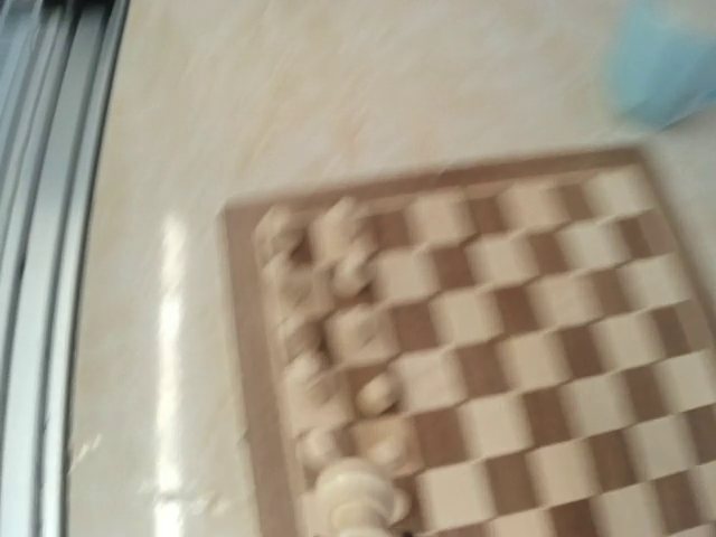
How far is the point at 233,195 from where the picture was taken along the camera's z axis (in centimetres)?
37.1

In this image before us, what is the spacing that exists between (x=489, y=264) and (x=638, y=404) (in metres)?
0.113

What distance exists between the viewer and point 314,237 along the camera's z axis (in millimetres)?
329

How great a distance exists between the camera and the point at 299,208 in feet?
1.106

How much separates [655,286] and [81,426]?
13.70 inches

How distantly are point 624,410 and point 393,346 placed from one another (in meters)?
0.130

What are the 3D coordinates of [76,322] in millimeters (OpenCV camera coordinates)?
(-174, 34, 338)

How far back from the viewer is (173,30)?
17.29 inches

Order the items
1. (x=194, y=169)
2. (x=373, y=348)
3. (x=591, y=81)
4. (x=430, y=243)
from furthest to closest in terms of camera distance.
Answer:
(x=591, y=81), (x=194, y=169), (x=430, y=243), (x=373, y=348)

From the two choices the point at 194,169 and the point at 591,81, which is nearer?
the point at 194,169

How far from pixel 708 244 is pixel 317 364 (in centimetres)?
28.1

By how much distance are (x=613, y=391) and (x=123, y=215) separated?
1.056 ft

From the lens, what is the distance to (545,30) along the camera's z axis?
16.91 inches

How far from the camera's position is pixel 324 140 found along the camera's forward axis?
0.387 meters

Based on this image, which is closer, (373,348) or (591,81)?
(373,348)

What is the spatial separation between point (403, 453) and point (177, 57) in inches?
13.42

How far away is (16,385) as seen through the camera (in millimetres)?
320

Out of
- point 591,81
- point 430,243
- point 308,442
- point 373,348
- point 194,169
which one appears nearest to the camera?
point 308,442

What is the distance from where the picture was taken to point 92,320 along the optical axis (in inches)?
13.31

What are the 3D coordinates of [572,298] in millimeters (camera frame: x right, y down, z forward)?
(124, 17, 310)

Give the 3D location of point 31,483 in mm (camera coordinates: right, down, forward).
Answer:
(-188, 126, 297)

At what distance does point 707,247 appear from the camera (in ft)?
1.141
